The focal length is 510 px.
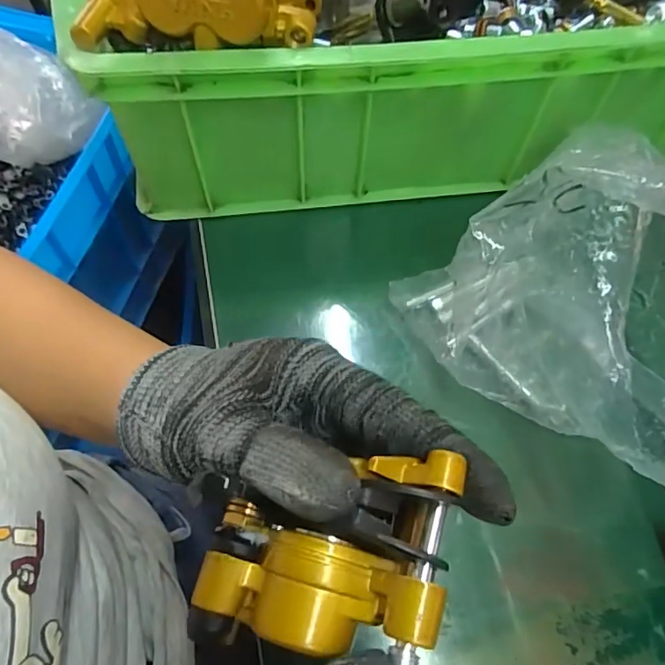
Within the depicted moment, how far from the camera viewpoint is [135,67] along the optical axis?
27.0 cm

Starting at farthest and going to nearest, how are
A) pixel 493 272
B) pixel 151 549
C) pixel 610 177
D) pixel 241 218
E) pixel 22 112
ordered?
pixel 22 112
pixel 241 218
pixel 493 272
pixel 151 549
pixel 610 177

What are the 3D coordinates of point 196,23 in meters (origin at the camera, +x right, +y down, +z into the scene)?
(-0.065, -0.147, 0.270)

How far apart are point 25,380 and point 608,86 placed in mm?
368

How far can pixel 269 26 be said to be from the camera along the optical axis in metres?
0.280

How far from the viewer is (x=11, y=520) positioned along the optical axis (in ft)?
0.568

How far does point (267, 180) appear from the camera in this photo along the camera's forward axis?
1.160 ft

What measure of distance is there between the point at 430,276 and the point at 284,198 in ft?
0.378

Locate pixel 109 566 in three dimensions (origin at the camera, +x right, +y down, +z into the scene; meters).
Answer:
(-0.113, 0.121, 0.252)

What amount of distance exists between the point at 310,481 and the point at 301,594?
0.031 m

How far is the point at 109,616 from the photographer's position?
0.233 m

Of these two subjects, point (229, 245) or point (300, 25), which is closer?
point (300, 25)

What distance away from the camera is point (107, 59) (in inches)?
10.57

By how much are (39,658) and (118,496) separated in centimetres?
17.5

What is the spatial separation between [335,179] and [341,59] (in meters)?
0.088

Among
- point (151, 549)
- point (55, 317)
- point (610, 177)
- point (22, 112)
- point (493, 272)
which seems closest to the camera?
point (610, 177)

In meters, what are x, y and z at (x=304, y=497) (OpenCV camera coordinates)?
(-0.008, 0.047, 0.139)

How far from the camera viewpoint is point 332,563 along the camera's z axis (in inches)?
5.40

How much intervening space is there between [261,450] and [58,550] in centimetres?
10.9

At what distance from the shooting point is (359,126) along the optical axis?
1.078 ft

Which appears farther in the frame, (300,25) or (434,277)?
(434,277)

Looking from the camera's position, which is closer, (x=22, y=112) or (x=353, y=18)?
(x=353, y=18)

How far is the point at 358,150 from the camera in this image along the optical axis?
344 millimetres
